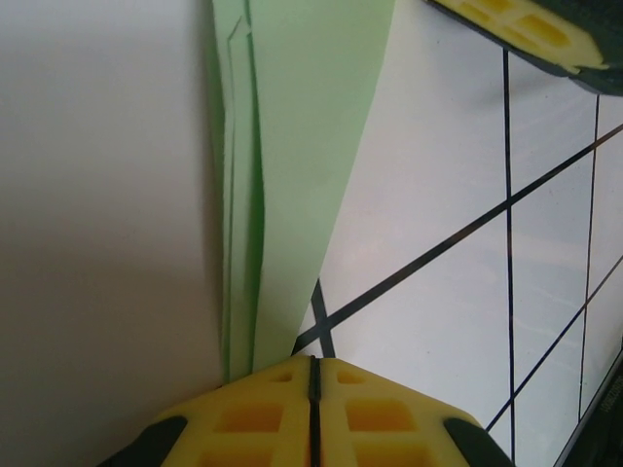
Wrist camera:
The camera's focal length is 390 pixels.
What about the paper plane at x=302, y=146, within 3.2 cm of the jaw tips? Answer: no
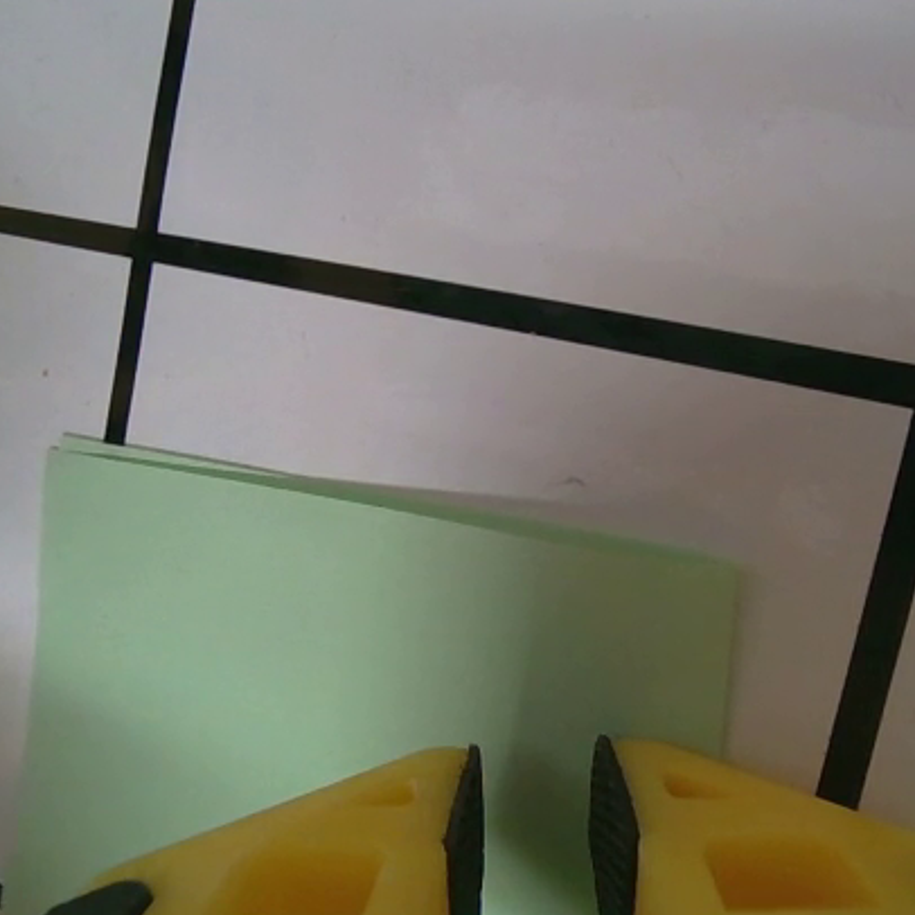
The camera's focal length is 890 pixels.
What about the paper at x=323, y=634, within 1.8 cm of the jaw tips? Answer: no
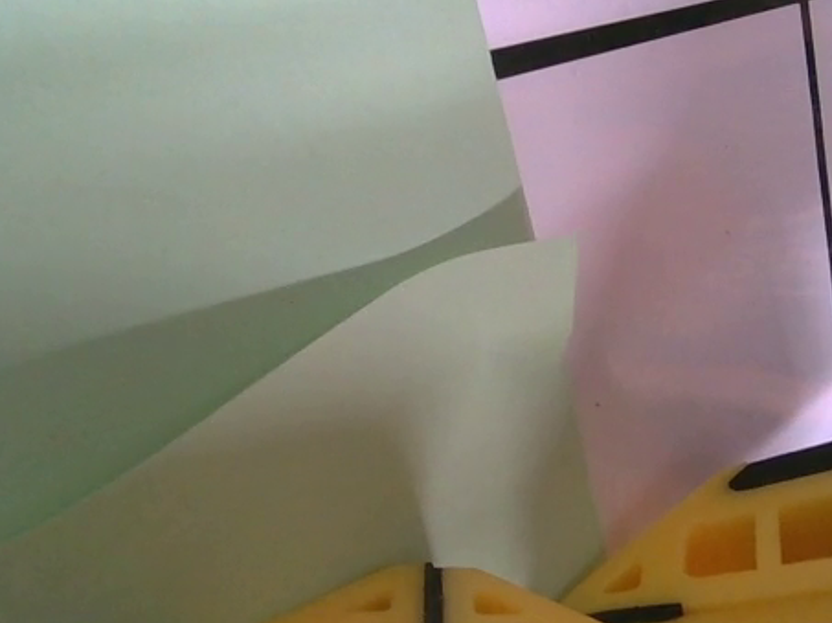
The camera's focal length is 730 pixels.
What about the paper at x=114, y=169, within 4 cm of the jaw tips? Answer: no
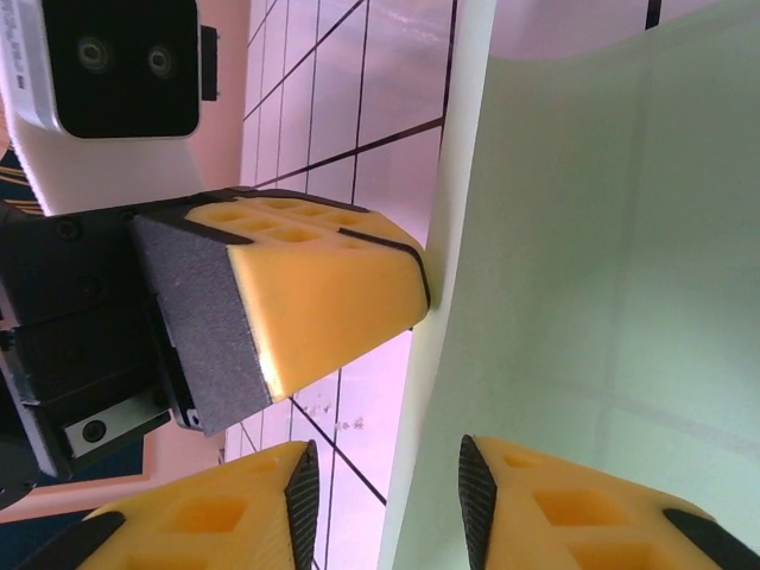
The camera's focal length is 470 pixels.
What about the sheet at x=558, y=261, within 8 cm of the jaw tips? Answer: no
